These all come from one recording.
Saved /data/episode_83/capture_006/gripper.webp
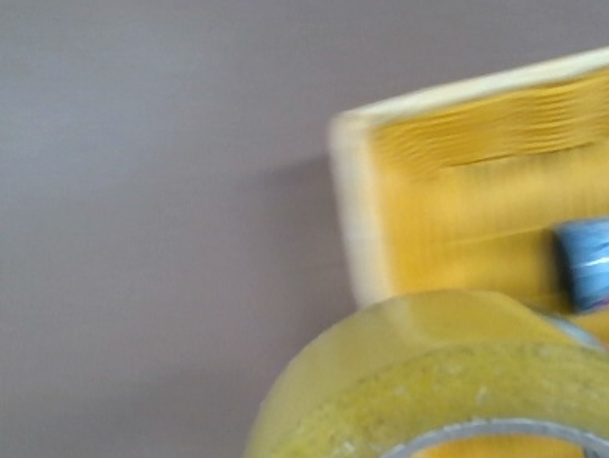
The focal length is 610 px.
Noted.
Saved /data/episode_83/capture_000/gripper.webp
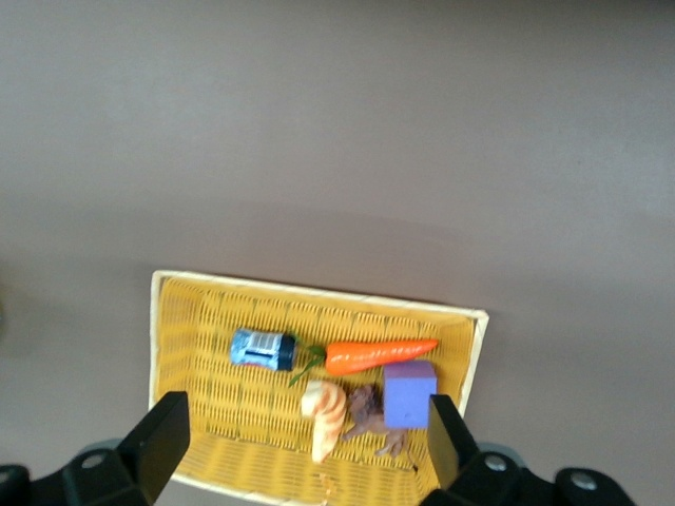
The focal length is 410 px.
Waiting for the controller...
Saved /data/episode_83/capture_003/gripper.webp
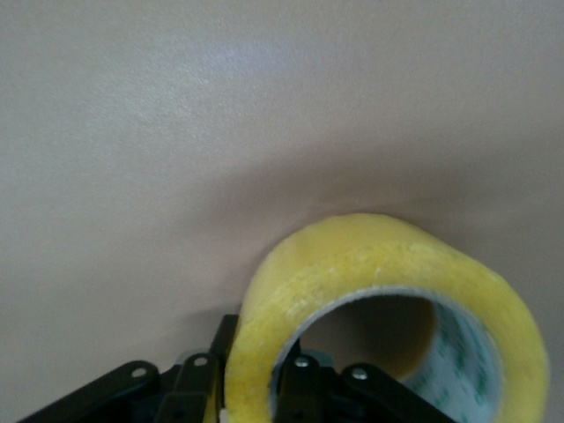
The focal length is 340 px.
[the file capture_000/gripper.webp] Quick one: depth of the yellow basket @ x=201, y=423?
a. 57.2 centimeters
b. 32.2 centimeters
a. 57.2 centimeters
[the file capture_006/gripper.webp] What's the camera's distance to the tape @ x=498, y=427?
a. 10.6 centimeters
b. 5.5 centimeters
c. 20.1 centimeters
a. 10.6 centimeters
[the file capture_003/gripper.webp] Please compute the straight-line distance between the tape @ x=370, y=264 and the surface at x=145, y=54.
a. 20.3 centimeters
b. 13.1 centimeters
b. 13.1 centimeters
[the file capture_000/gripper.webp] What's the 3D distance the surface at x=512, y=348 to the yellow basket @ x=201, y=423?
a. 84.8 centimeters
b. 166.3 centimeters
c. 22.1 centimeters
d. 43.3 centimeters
d. 43.3 centimeters
